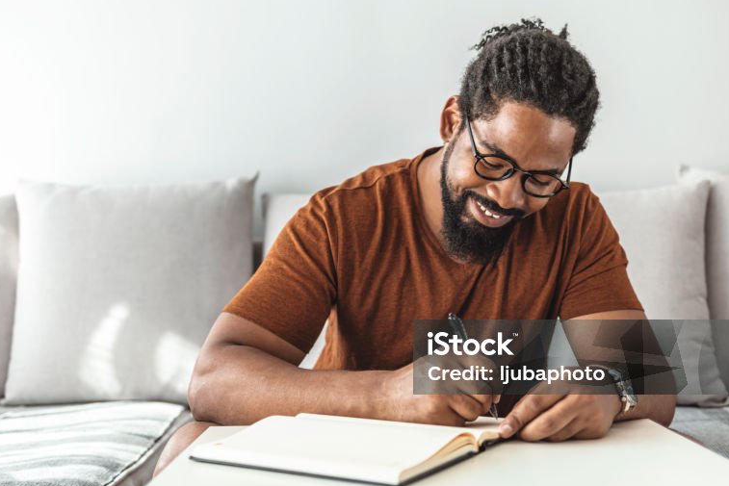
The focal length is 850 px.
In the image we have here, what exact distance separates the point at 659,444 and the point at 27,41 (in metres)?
2.16

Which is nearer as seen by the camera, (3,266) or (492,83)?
(492,83)

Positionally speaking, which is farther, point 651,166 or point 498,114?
point 651,166

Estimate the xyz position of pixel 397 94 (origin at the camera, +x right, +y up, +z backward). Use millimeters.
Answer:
(93, 425, -2455)

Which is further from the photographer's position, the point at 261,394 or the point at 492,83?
the point at 492,83

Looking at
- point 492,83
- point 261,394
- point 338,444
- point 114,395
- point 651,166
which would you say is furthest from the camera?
point 651,166

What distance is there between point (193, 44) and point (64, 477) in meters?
1.45

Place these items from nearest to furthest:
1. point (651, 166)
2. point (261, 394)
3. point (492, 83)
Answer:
point (261, 394) < point (492, 83) < point (651, 166)

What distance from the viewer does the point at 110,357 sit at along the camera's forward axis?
209 centimetres

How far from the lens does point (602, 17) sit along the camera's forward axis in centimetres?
246

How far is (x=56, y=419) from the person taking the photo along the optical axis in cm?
188

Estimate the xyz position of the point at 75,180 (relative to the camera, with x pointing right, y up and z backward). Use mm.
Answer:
(-848, 184, -2459)

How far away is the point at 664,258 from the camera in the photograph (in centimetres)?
213

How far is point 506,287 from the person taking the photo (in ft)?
4.78

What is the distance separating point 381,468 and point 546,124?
73 cm

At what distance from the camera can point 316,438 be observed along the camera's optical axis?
86 centimetres

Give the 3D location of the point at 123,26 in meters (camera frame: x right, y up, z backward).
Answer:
(-0.70, 0.63, -2.46)

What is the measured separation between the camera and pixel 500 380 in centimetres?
109

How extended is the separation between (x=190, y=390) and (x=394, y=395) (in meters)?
0.38

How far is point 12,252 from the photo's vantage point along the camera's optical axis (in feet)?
7.36

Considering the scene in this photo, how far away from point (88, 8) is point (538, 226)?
1.62 m

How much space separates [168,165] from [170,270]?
1.48ft

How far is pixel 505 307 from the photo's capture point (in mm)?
1458
